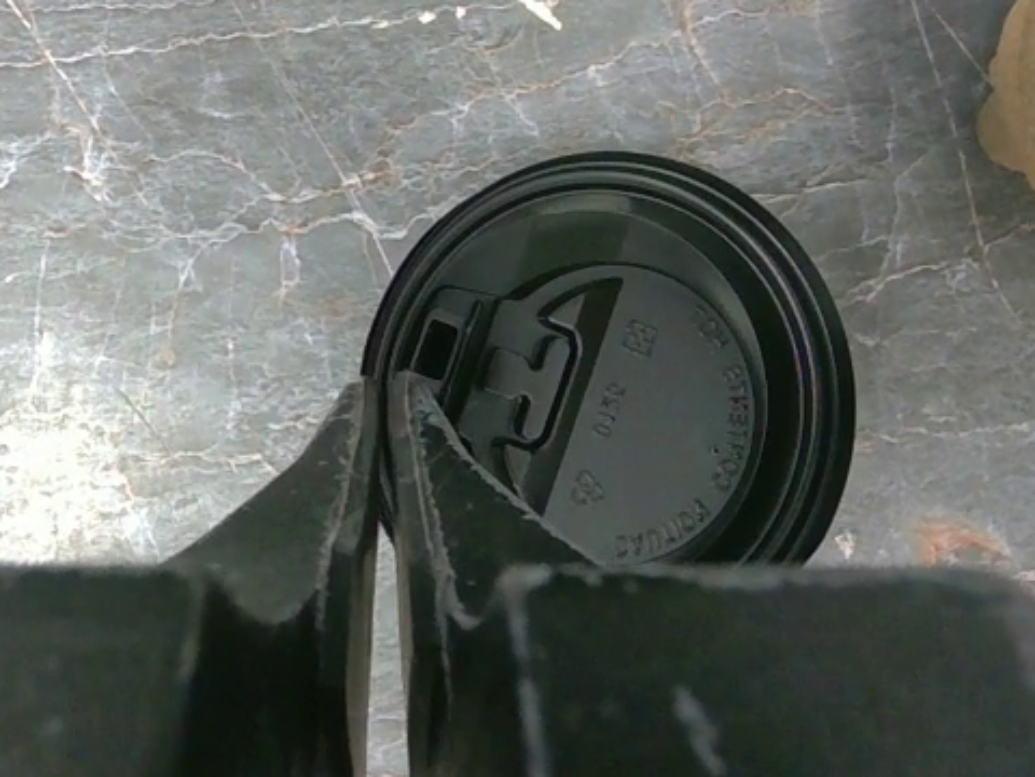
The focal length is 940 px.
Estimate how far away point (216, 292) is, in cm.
19.3
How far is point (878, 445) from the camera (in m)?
0.191
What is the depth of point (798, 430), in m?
0.166
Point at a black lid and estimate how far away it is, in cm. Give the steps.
Pixel: (611, 314)
Endpoints: (460, 206), (833, 510)
Span in pixels = √((833 - 460)² + (510 - 206)²) = 481 px
True span ≈ 8.5 cm
Distance from the camera = focal length · true span / span in pixels = 940 · 8.5 / 481 = 16.6 cm
